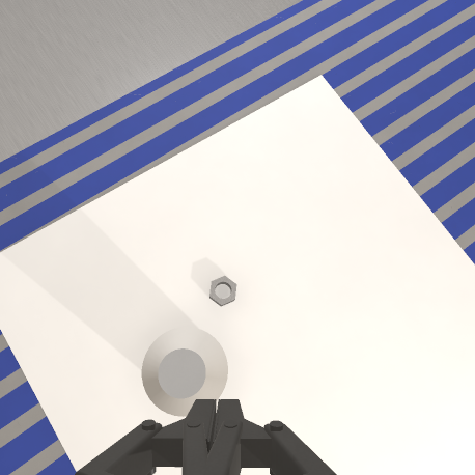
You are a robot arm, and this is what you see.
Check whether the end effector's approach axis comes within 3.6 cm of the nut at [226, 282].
Yes.
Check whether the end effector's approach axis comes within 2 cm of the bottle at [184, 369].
No.
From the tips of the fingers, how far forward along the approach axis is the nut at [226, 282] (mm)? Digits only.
234
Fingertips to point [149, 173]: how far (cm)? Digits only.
32.0
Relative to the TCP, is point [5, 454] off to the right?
No.
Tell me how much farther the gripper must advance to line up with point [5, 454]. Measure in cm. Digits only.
18.4
